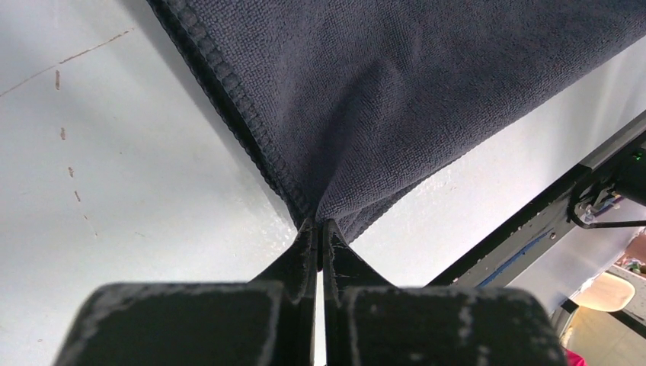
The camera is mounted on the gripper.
[request] How far is the spot at pixel (394,246) away from the spot at pixel (114,205)?
A) 11.1 centimeters
B) 20.0 centimeters
[reply] B) 20.0 centimeters
[request] What distance is the spot at pixel (540,65) from the camera at?
A) 31.2 centimeters
B) 18.1 centimeters
[reply] B) 18.1 centimeters
[request] How far is the spot at pixel (114,205) from where the picture was taken?
A) 20.3 centimeters
B) 13.9 centimeters
[reply] B) 13.9 centimeters
